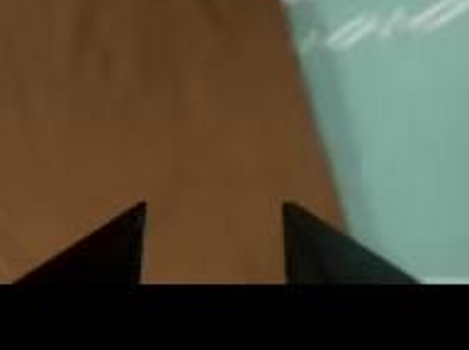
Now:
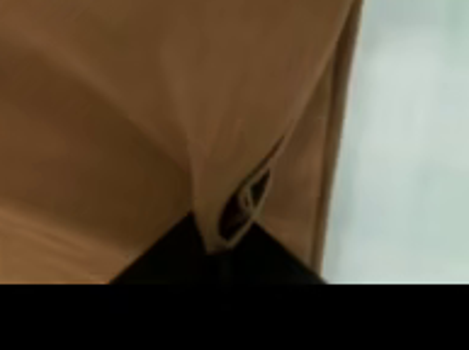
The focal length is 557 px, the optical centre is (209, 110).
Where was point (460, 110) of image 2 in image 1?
out of view
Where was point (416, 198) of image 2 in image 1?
out of view
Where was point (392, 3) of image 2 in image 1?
out of view
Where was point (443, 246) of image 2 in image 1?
out of view
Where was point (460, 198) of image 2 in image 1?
out of view
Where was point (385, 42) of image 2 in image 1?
out of view
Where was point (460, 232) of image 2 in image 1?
out of view
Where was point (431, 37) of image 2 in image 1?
out of view
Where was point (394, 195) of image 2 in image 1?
out of view
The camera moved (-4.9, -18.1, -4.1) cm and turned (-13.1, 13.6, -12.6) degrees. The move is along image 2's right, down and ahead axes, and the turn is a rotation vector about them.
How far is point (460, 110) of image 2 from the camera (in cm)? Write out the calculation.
Match in image 1: out of view, so can't triangulate
Estimated depth ≈ 19.0 cm
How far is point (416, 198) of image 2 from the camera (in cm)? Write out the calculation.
Match in image 1: out of view, so can't triangulate
Estimated depth ≈ 21.2 cm
